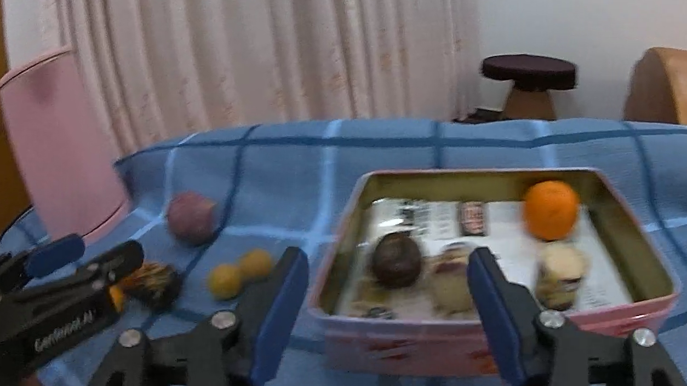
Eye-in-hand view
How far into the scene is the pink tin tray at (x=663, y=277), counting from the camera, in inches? ~5.3in
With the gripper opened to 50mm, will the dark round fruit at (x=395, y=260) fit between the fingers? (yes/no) yes
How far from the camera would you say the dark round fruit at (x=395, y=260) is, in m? ~0.212m
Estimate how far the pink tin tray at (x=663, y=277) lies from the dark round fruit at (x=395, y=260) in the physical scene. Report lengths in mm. ~170mm
